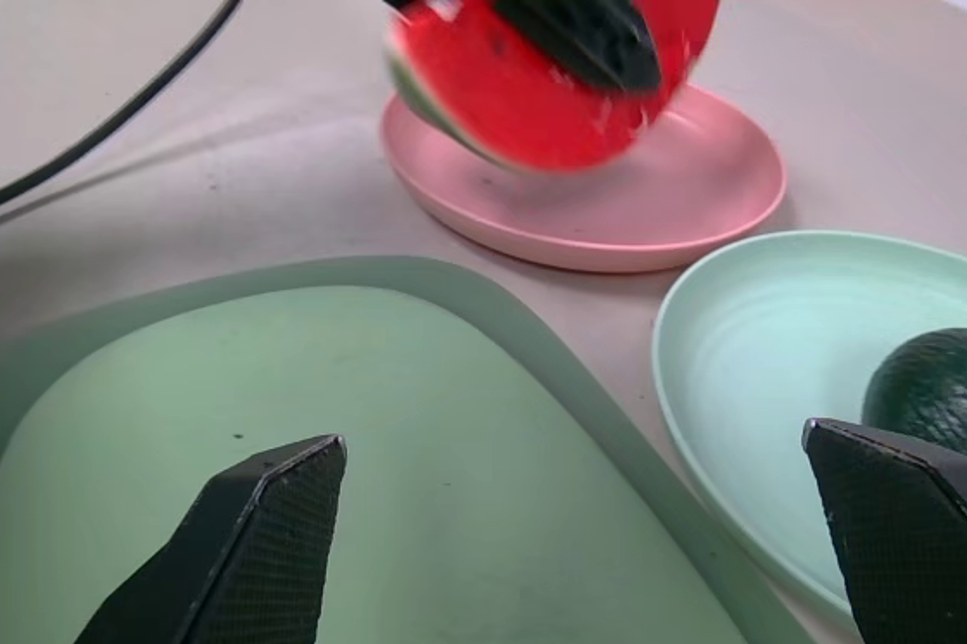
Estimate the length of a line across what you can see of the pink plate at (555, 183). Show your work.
Actual span ≈ 16.9 cm
Endpoints: (410, 189), (784, 174)
Span in the image = √((784 - 410)² + (189 - 174)²) = 374 px
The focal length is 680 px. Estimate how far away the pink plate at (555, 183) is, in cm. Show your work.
Distance from the camera = focal length × actual span / span in the image = 680 × 16.9 / 374 = 30.7 cm
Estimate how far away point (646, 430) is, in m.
0.22
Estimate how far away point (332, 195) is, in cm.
30.5
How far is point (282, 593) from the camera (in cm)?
7.6
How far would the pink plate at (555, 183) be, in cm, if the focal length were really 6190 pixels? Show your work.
Distance from the camera = focal length × actual span / span in the image = 6190 × 16.9 / 374 = 279.7 cm
